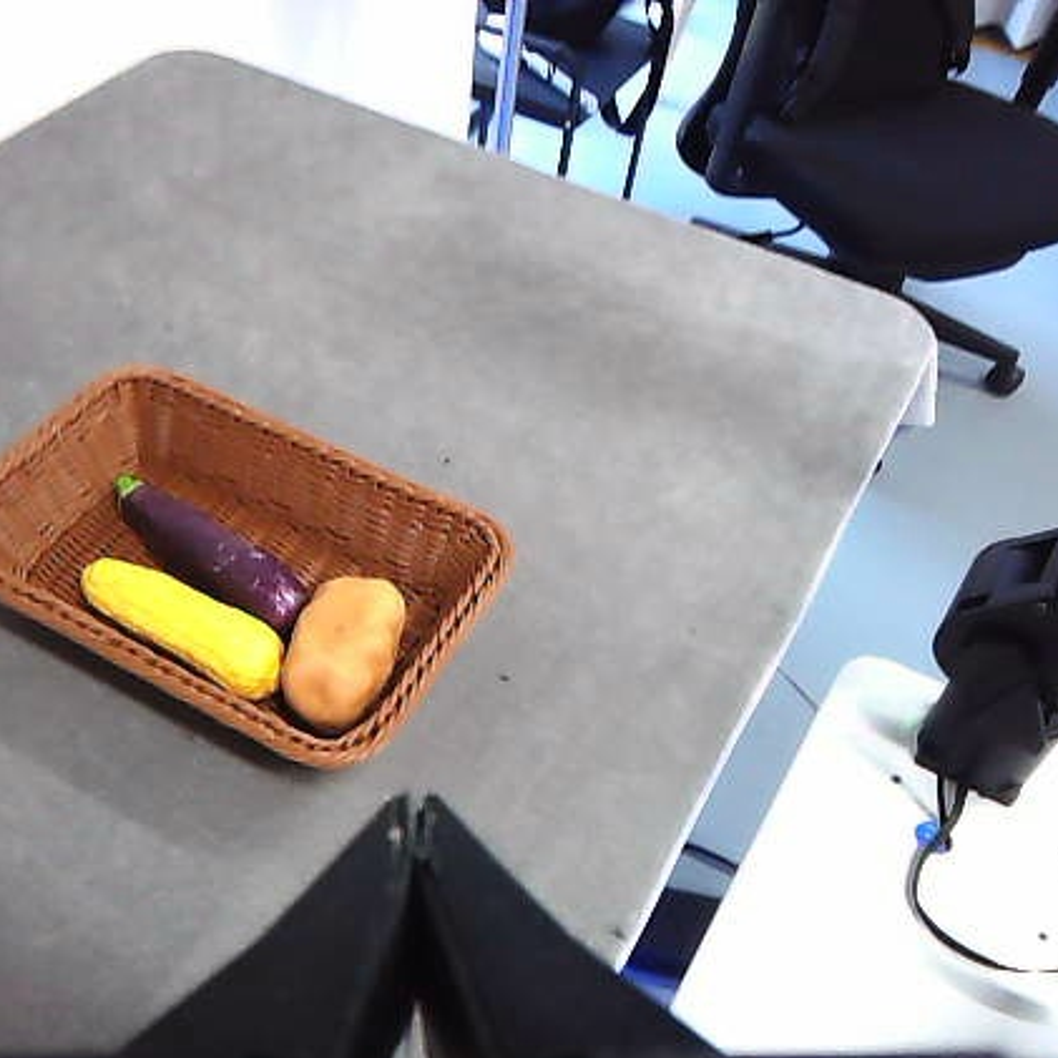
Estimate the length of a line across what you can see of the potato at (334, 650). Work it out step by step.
Actual size ≈ 5.5 cm
Edge pixels: (289, 639), (392, 664)
Apparent size = √((392 − 289)² + (664 − 639)²) = 106 px
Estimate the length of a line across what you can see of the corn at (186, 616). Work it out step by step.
Actual size ≈ 3.5 cm
Edge pixels: (167, 650), (200, 593)
Apparent size = √((200 − 167)² + (650 − 593)²) = 66 px
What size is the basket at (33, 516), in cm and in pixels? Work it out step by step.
Actual size ≈ 27.7 cm
Edge pixels: (17, 442), (442, 665)
Apparent size = √((442 − 17)² + (665 − 442)²) = 480 px
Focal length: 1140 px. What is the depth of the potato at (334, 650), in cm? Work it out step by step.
Distance = focal length × actual size ÷ apparent size = 1140 × 5.5 ÷ 106 = 59.2 cm
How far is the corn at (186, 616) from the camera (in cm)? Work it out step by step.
Distance = focal length × actual size ÷ apparent size = 1140 × 3.5 ÷ 66 = 60.5 cm
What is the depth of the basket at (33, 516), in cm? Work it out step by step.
Distance = focal length × actual size ÷ apparent size = 1140 × 27.7 ÷ 480 = 65.8 cm
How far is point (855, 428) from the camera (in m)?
0.819
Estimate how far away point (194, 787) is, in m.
0.602
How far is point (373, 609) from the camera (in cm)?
60.9
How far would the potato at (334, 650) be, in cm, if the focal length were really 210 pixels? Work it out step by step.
Distance = focal length × actual size ÷ apparent size = 210 × 5.5 ÷ 106 = 10.9 cm
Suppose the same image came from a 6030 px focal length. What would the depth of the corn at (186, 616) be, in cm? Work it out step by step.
Distance = focal length × actual size ÷ apparent size = 6030 × 3.5 ÷ 66 = 319.8 cm
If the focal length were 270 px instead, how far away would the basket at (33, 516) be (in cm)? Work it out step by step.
Distance = focal length × actual size ÷ apparent size = 270 × 27.7 ÷ 480 = 15.6 cm
